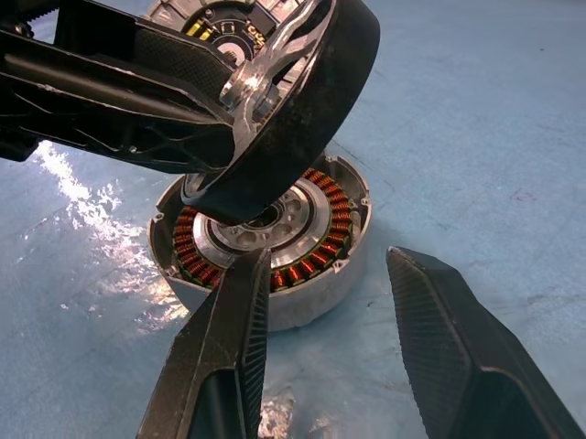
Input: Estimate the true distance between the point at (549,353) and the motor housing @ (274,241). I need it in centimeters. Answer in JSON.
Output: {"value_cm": 11.3}
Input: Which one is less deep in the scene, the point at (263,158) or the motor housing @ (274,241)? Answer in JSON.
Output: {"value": "point at (263,158)"}
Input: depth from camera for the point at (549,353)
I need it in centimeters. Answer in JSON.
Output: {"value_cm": 13.5}
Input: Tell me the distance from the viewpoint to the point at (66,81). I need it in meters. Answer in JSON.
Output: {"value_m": 0.074}
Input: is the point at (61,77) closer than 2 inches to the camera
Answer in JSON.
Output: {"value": false}
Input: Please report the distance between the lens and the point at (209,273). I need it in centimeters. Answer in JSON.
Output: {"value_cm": 14.1}
